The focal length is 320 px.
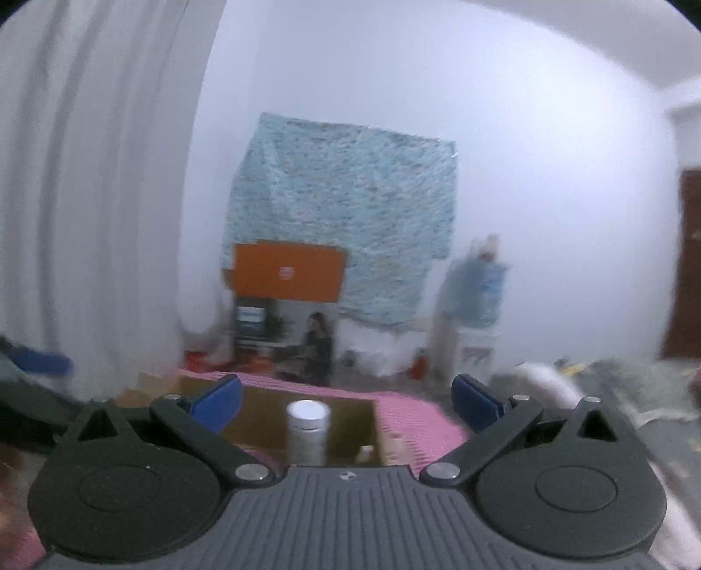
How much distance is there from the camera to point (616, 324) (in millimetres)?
1476

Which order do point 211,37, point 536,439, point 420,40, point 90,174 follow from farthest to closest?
point 420,40 > point 211,37 > point 90,174 > point 536,439

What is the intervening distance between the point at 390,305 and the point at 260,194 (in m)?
0.815

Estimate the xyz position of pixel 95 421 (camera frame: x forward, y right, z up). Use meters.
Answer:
(0.064, -0.068, -0.035)

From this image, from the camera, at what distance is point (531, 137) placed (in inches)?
53.79

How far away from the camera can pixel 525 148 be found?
1.381 meters

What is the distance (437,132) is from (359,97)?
416 mm

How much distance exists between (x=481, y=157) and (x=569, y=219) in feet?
1.939

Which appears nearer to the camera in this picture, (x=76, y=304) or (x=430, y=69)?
(x=76, y=304)

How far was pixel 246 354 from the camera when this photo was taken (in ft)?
3.613

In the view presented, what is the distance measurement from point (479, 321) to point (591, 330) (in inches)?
34.14

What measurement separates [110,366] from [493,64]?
7.503 ft

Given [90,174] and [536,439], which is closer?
[536,439]

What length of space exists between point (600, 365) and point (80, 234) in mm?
1703

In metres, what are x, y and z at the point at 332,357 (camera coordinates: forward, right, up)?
(1.134, -0.051, -0.223)

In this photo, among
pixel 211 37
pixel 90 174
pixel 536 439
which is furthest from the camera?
pixel 211 37

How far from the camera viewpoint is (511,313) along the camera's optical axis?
59.00 inches

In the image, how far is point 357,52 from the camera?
1353 millimetres

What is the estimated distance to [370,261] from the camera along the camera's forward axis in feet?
4.964

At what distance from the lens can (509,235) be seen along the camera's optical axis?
145.3 centimetres

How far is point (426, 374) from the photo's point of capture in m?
1.444

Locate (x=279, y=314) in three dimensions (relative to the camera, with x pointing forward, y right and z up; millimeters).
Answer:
(1102, -230, -70)
